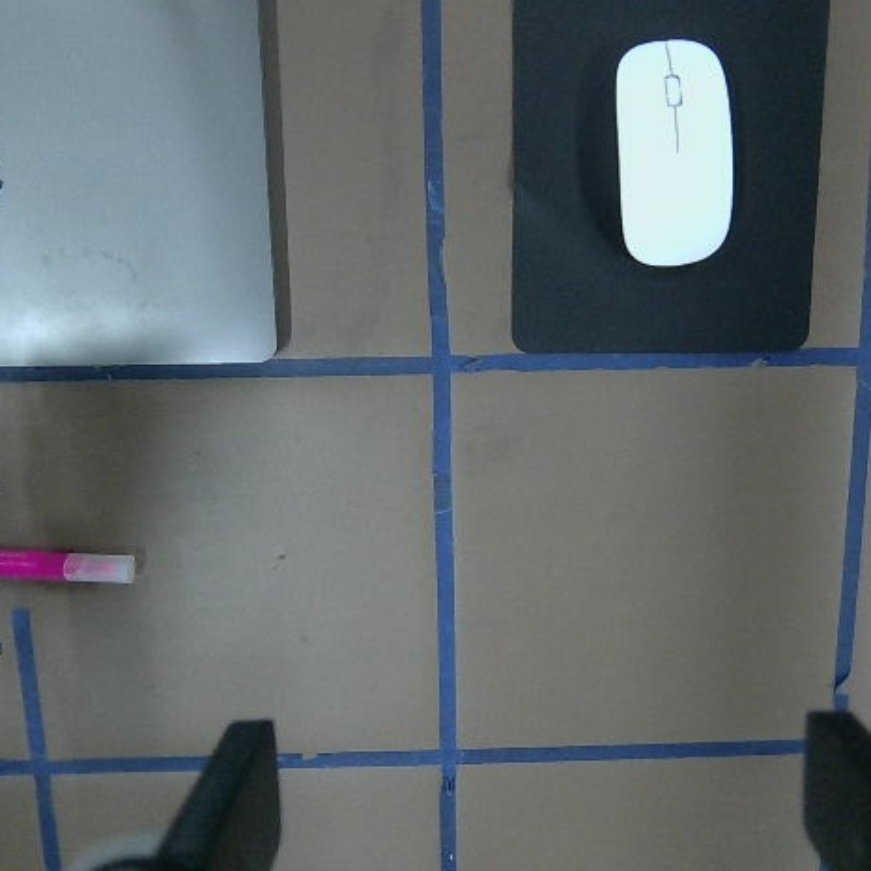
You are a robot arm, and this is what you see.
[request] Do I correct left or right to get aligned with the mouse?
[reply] right
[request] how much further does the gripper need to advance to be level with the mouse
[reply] 30.0 cm
